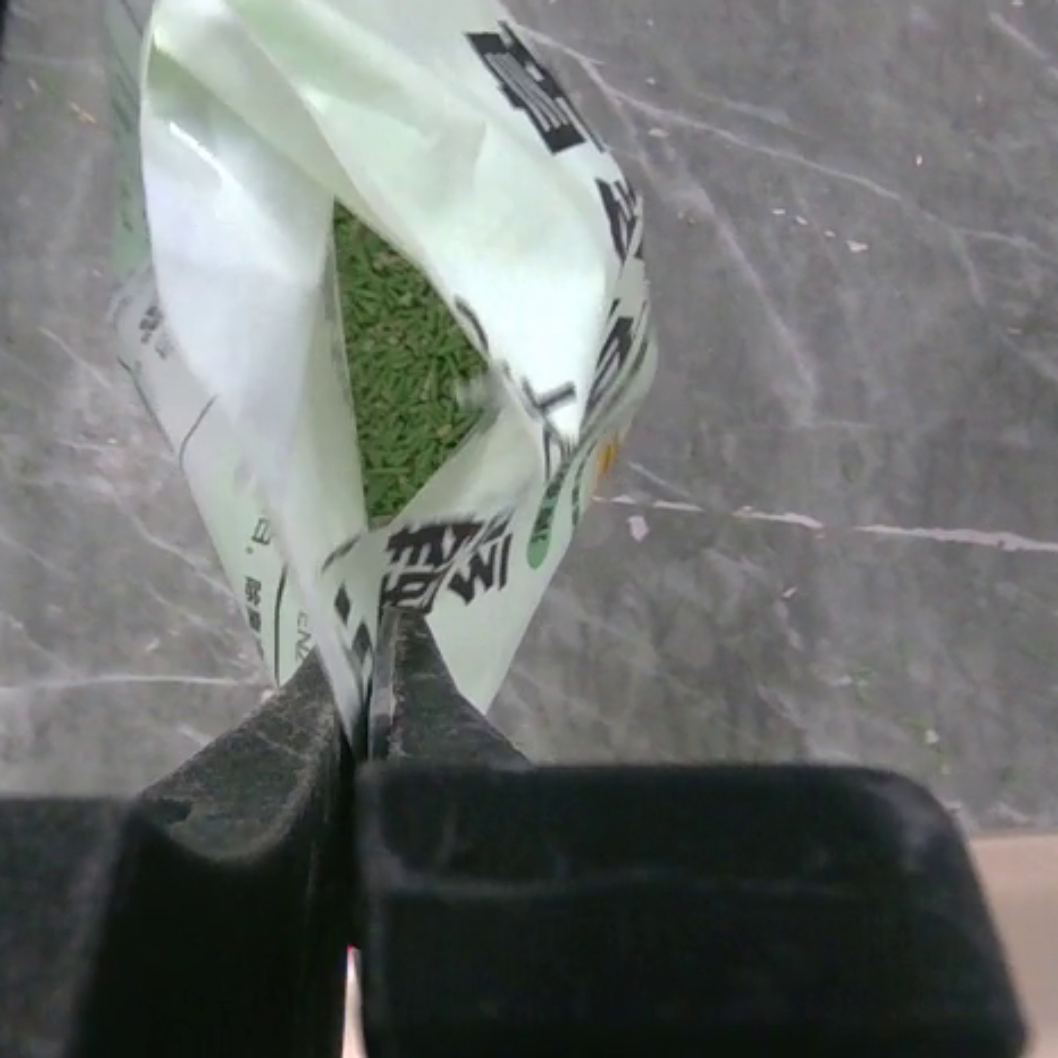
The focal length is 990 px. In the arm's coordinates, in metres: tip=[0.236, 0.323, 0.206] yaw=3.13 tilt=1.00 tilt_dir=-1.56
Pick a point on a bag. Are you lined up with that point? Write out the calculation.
Bag: pixel (323, 89)
Going straight down, the gripper lands at: (435, 638)
Error right in the image: about -0.006 m
Error up in the image: about 0.067 m
Image right, in the arm's axes = (cos(yaw), sin(yaw)) = (cos(3.13), sin(3.13)) = (-1.000, 0.012)
Image up, in the arm's axes = (-sin(yaw), cos(yaw)) = (-0.012, -1.000)
Move = error right * image right + error up * image up = -0.006 * (-1.000, 0.012) + 0.067 * (-0.012, -1.000) = (0.005, -0.067) m
New position = tip + move = (0.236, 0.323) + (0.005, -0.067) = (0.241, 0.256) m
Distance to move = sqrt(0.005^2 + (-0.067)^2) = 0.067 m
Lined up (within 0.02 m)? 0.067 >= 0.02, so no
